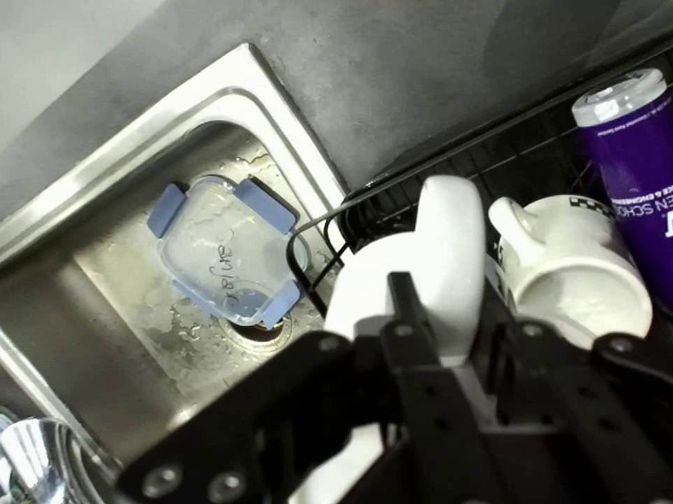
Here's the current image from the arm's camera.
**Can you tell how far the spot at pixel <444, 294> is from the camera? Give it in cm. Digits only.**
15.0

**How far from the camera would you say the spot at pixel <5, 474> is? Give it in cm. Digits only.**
64.3

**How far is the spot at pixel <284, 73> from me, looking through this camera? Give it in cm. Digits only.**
41.7

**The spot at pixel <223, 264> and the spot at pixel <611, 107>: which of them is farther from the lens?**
spot at pixel <223, 264>

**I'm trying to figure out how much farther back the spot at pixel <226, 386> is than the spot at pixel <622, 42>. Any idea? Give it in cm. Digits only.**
43.1

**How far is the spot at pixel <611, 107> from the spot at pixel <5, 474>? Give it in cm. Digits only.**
75.5

